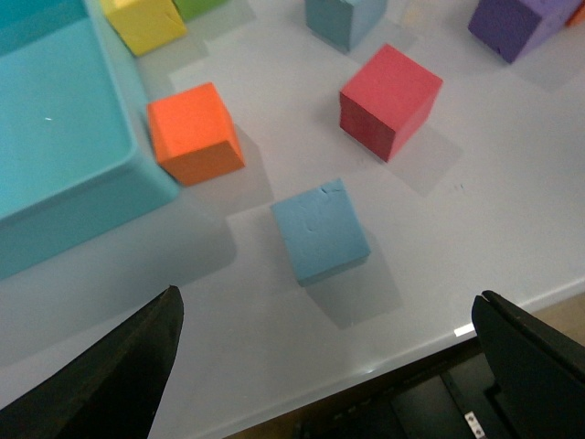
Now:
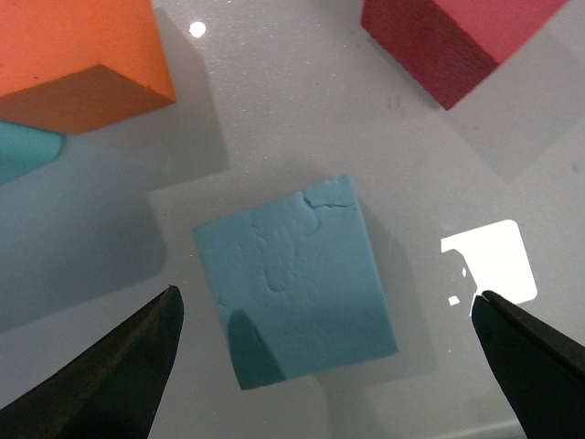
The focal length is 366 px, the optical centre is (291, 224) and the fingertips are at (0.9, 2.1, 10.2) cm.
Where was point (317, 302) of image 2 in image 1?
[331, 233]
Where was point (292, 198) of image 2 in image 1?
[316, 189]
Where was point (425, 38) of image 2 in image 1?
[368, 127]
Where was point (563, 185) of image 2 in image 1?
[451, 196]
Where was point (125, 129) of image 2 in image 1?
[215, 182]
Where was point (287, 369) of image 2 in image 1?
[319, 266]
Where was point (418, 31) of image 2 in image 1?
[364, 124]
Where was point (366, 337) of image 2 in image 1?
[355, 246]
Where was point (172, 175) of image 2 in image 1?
[241, 206]
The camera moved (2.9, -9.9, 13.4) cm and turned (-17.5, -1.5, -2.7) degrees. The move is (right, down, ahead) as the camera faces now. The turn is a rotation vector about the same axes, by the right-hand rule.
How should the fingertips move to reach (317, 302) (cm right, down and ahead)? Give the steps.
Match in image 1: (331, 233)
Lens distortion: small
Corrected for the turn = (331, 233) rotated by (17.5, 1.5, 2.7) degrees = (345, 121)
Parallax in y = 121 - 302 = -181 px
Pixels from centre = 121 - 224 = -103 px
Depth = (focal length * move down - pixels from centre * move ahead) / parallax = (366 * (-9.9) - (-103) * 13.4) / (-181) = (-3623.4 - (-1380.2)) / (-181) = -2243.2 / (-181) = 12.4 cm
Right of the camera = (x - centre x) * depth / focal length = (317 - 291) * 12.4 / 366 = 0.9 cm
Down from the camera = (y - centre y) * depth / focal length = (302 - 224) * 12.4 / 366 = 2.6 cm
Offset = (right, down, depth) - fingertips = (0.9, 2.6, 12.4) - (0.9, 2.1, 10.2) = (0.0, 0.5, 2.2) cm
If I closed now, would that point be between the fingertips? no
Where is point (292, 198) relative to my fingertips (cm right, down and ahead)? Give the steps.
Match in image 1: (316, 189)
Lens distortion: small
Corrected for the turn = (316, 189) rotated by (17.5, 1.5, 2.7) degrees = (333, 70)
Parallax in y = 70 - 198 = -128 px
Pixels from centre = 70 - 224 = -154 px
Depth = (focal length * move down - pixels from centre * move ahead) / parallax = (366 * (-9.9) - (-154) * 13.4) / (-128) = (-3623.4 - (-2063.6)) / (-128) = -1559.8 / (-128) = 12.2 cm
Right of the camera = (x - centre x) * depth / focal length = (292 - 291) * 12.2 / 366 = 0.0 cm
Down from the camera = (y - centre y) * depth / focal length = (198 - 224) * 12.2 / 366 = -0.9 cm
Offset = (right, down, depth) - fingertips = (0.0, -0.9, 12.2) - (0.9, 2.1, 10.2) = (-0.9, -3.0, 2.0) cm
If I closed now, would that point be between the fingertips? no
